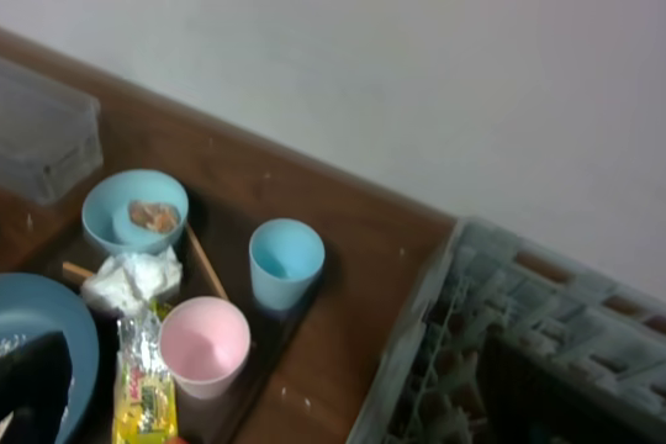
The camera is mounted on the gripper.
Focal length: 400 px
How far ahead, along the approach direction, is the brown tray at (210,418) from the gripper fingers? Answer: approx. 19.2cm
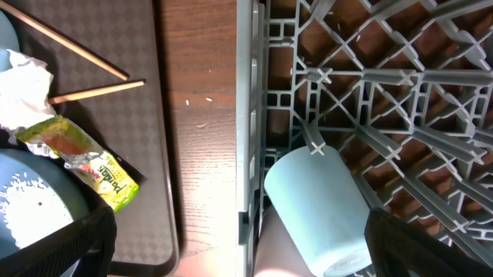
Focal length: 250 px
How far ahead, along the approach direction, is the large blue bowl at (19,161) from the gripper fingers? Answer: approx. 19.3cm
